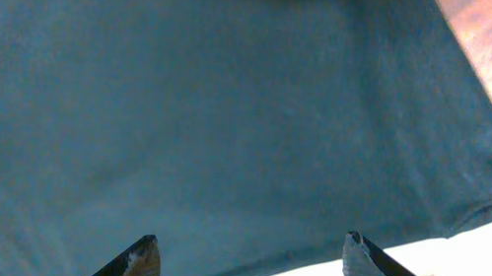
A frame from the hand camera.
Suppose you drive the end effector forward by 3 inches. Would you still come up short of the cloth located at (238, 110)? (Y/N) Y
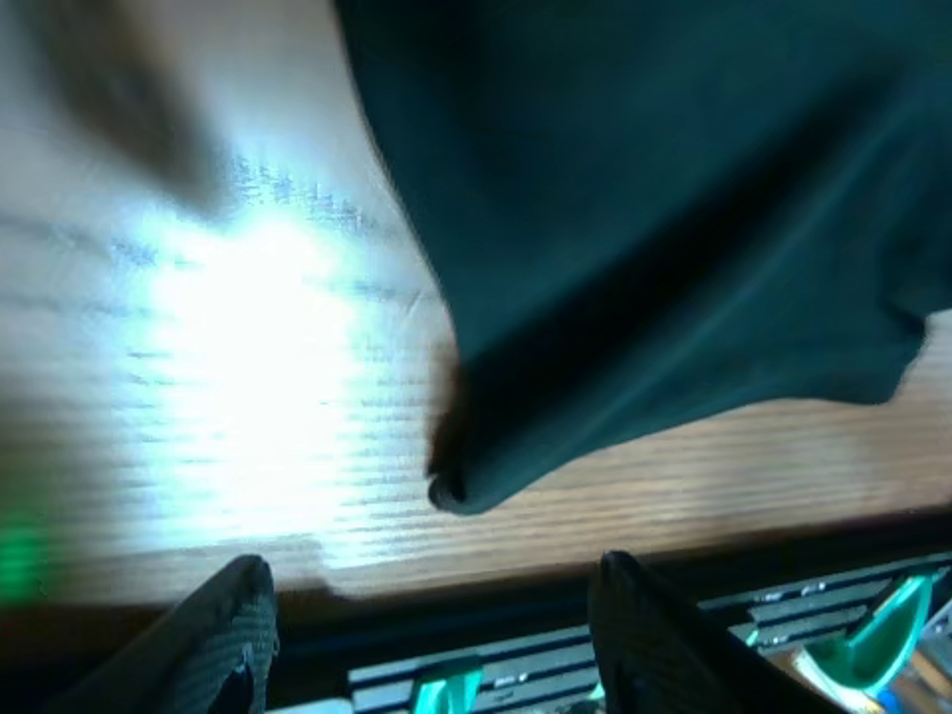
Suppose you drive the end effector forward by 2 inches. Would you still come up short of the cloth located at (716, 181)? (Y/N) Y
